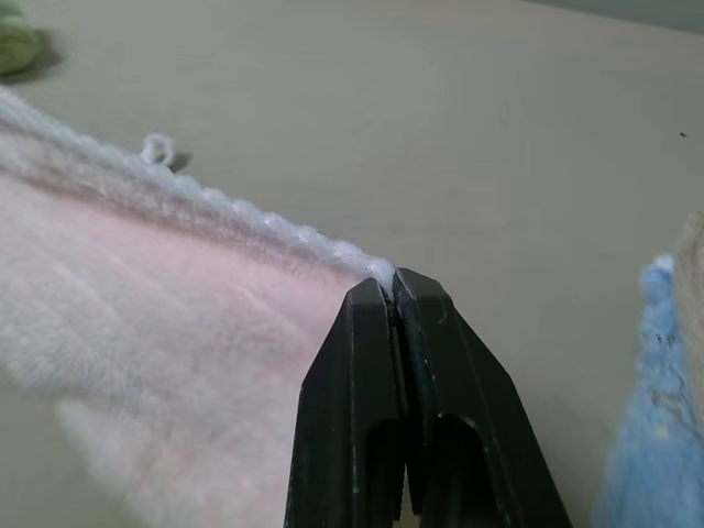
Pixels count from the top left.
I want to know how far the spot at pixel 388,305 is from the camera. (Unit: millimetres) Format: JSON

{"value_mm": 88}

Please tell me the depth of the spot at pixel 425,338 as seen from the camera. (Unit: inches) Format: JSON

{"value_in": 2.7}

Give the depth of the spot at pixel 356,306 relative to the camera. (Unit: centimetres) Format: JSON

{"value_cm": 7.6}

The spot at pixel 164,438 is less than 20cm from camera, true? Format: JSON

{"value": true}

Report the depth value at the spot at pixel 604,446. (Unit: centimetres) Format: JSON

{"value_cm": 16.7}

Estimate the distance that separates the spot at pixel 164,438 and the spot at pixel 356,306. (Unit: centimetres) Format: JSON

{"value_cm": 9.9}

